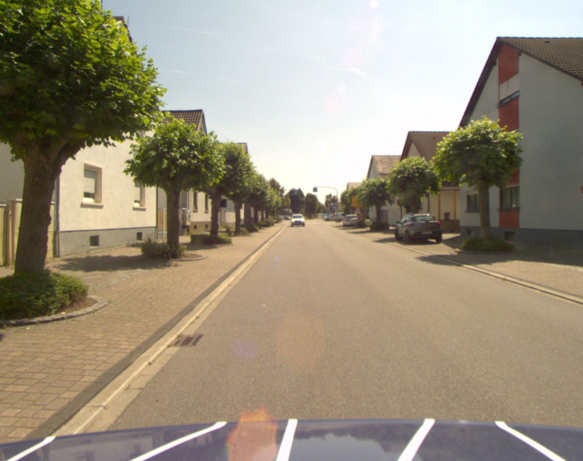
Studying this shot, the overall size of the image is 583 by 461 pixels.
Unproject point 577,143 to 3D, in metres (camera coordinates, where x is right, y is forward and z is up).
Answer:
(10.94, 15.28, 3.34)

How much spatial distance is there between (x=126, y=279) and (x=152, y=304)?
9.96ft

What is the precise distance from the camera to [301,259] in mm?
14990

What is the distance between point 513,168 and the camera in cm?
1613

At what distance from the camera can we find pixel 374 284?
9.04 m

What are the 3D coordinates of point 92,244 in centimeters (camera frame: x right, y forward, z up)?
(-739, 1509, -51)

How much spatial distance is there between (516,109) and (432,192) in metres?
13.0

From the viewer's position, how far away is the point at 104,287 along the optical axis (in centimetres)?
895

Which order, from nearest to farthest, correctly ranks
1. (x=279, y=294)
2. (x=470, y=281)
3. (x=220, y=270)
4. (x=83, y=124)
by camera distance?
(x=83, y=124)
(x=279, y=294)
(x=470, y=281)
(x=220, y=270)

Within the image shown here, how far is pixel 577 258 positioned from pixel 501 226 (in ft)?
25.7

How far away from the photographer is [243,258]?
15317mm

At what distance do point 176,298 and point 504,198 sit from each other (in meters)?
18.9

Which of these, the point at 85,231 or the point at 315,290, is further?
the point at 85,231

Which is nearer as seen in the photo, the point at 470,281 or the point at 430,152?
the point at 470,281

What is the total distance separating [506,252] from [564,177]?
4265 millimetres

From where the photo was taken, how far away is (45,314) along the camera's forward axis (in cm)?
577

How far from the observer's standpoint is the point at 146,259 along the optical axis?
43.0 ft

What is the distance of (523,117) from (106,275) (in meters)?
19.0

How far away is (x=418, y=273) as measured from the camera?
11.0 metres

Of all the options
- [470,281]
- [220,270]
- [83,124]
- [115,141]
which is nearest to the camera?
[83,124]

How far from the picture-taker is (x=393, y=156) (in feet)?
181

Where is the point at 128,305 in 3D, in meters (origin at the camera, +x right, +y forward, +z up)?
(-2.97, 7.45, -1.36)

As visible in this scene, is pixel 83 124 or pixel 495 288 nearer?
pixel 83 124
